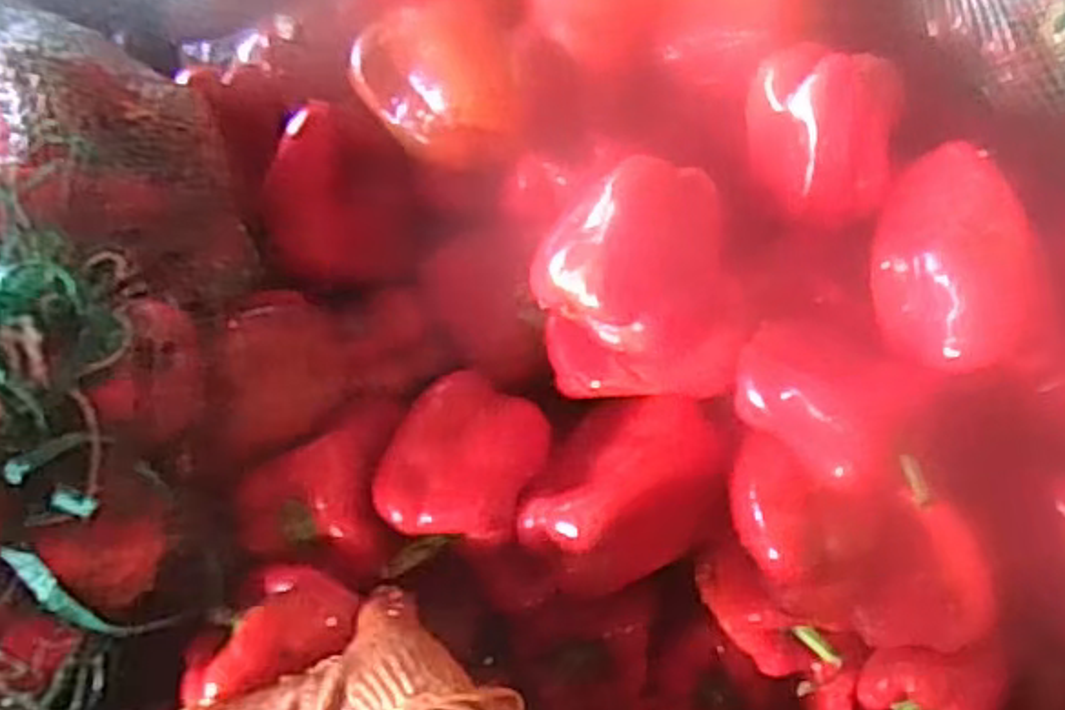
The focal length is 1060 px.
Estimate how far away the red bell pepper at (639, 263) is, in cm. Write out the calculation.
Endpoints: (638, 155), (638, 396)
True size ≈ 13.1 cm
Size in the image = 396 - 155 = 241 px
Depth = focal length × true size / size in the image = 1060 × 13.1 / 241 = 57.6 cm
